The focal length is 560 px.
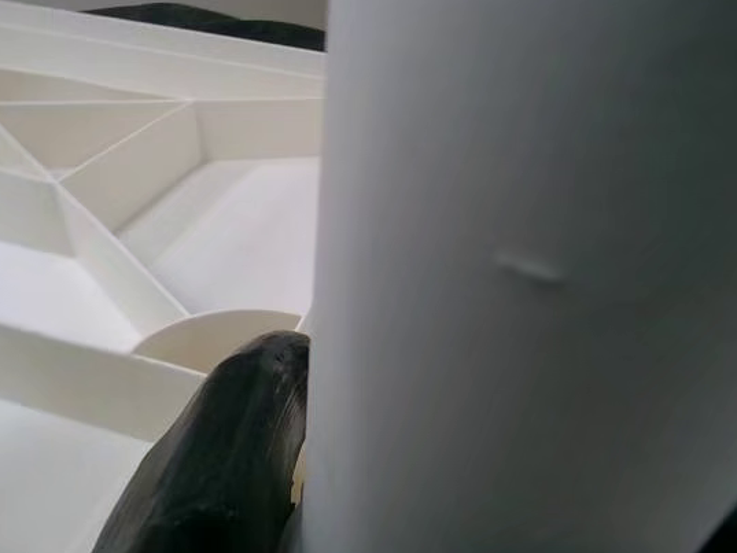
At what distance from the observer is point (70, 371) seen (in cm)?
11.9

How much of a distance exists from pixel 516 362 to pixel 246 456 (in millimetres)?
33

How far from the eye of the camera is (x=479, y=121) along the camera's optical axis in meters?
0.039

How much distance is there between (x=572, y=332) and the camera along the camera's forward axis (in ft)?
0.139

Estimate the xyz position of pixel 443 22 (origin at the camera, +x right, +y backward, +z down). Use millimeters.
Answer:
(5, -37, -17)

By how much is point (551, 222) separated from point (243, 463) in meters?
0.042

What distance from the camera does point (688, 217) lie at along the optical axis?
38mm

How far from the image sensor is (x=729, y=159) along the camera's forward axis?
0.036m

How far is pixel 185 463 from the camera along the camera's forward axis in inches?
2.36

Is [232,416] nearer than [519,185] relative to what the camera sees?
No

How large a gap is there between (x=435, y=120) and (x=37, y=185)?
0.551 feet

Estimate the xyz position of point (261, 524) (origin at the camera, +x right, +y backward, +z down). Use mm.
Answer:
(-12, -59, 27)

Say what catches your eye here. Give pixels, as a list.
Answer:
- round socket (214, 335)

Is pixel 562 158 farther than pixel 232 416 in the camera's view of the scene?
No

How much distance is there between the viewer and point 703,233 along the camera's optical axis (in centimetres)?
3.9

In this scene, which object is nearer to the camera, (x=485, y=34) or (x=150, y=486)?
(x=485, y=34)

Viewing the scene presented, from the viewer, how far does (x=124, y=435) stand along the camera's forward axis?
124 millimetres
